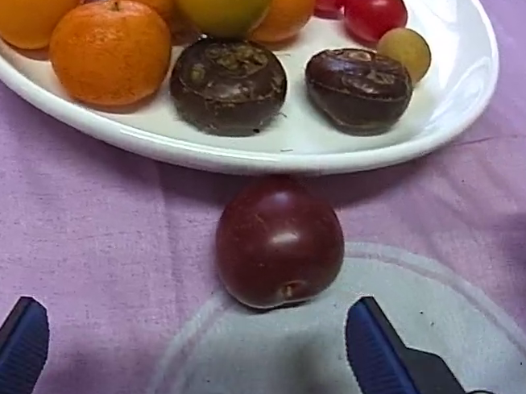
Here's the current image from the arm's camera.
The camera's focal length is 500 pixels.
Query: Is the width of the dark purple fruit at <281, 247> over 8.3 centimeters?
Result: no
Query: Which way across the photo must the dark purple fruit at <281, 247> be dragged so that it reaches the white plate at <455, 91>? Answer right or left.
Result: right
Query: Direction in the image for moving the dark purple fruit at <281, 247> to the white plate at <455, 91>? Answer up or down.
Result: up
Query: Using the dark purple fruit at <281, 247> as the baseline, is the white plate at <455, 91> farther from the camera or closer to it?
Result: farther
